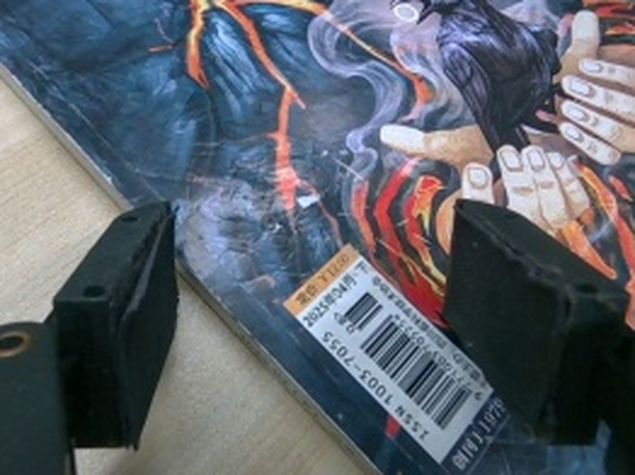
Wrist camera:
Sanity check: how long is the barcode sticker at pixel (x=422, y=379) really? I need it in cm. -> Estimated 3.6 cm.
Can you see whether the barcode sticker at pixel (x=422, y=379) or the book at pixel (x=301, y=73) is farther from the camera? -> The book.
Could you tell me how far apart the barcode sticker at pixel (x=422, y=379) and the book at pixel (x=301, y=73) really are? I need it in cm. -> Around 7.0 cm.
